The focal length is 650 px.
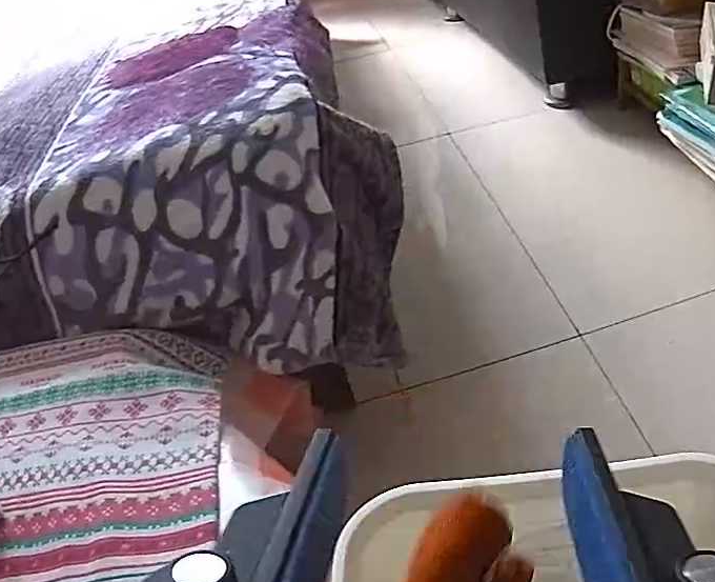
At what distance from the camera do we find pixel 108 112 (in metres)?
0.665

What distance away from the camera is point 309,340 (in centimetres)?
55.8

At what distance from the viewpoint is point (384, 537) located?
33.2 cm

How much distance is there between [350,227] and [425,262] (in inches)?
14.22

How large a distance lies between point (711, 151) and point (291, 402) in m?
0.653

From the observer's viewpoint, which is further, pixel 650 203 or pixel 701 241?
pixel 650 203

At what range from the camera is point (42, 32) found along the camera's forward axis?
1365 mm

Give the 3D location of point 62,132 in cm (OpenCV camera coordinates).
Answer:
(-33.9, -17.5, 66.7)

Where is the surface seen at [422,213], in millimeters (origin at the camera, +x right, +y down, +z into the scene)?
(101, -123, 1016)

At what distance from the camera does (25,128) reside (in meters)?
0.707

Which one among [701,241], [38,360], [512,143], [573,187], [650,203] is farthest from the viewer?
[512,143]

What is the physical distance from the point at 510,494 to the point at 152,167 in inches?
15.69

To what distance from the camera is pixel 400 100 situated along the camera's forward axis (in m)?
1.384

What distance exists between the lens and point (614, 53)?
1093mm

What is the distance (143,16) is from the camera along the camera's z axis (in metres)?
1.057

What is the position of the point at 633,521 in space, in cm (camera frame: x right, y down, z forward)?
(3.9, 3.4, 8.4)

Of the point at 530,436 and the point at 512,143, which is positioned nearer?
the point at 530,436

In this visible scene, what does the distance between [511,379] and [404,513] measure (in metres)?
0.414

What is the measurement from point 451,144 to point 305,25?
0.424 m

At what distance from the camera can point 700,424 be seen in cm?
60.0

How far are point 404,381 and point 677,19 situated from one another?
28.48 inches

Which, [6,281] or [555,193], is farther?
[555,193]

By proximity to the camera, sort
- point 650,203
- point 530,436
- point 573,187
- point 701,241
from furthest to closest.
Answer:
point 573,187 → point 650,203 → point 701,241 → point 530,436
